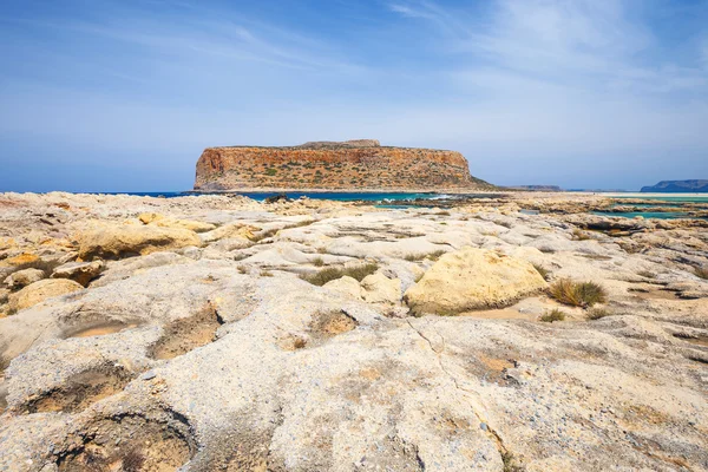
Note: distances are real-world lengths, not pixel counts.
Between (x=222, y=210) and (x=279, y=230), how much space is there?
13.4 meters

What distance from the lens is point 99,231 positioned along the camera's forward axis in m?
12.0

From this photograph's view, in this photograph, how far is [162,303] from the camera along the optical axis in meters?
6.98

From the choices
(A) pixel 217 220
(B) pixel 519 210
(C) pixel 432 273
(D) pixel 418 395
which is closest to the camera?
(D) pixel 418 395

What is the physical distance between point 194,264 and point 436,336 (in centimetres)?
760

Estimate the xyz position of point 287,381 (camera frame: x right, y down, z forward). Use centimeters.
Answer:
(-90, 196, 444)

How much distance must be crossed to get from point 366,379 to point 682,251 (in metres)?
18.7

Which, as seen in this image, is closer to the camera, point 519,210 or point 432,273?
point 432,273

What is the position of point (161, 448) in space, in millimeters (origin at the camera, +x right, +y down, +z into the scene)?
(-2179, 2405, 3725)

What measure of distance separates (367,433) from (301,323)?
2889 millimetres

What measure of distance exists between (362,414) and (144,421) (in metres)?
2.59

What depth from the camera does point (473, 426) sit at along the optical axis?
3.65m

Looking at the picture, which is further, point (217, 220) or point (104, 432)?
point (217, 220)

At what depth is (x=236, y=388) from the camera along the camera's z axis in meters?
4.25

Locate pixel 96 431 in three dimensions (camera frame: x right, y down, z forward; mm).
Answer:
(-2927, 2217, 3744)

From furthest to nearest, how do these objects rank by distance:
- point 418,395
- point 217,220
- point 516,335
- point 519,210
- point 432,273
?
point 519,210
point 217,220
point 432,273
point 516,335
point 418,395

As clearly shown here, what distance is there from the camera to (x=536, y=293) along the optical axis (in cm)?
877

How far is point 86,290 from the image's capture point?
7.61m

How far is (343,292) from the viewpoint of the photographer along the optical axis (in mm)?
8164

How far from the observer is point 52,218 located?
18922mm

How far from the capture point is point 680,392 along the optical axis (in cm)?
435

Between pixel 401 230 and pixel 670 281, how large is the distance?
10639 millimetres

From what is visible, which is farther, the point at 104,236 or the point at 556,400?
the point at 104,236
